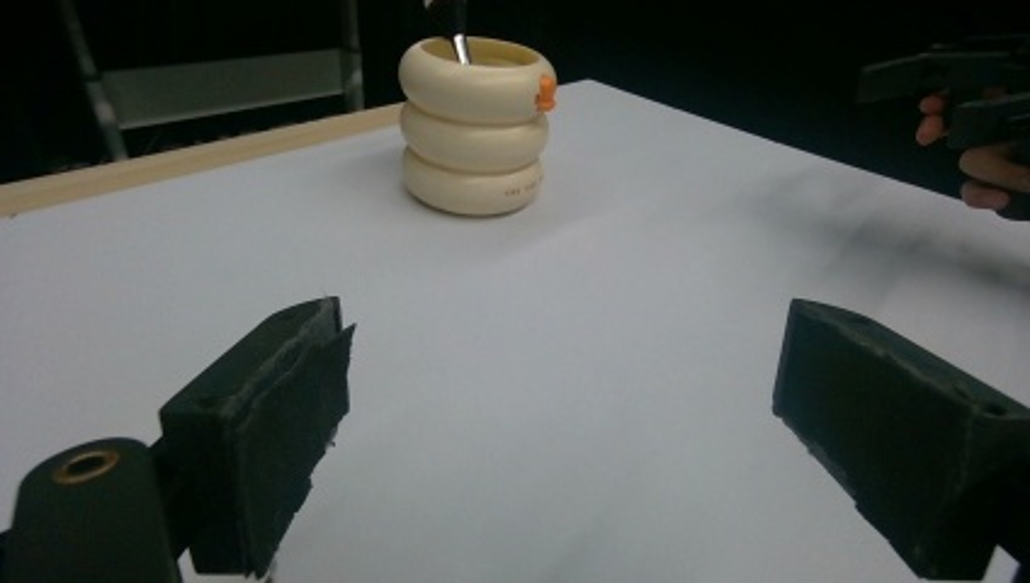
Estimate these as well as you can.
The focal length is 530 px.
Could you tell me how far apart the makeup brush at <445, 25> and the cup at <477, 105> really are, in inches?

about 4 inches

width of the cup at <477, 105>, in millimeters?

about 96 millimeters

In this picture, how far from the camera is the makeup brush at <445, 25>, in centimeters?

about 37 centimeters

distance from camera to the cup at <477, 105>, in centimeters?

about 32 centimeters

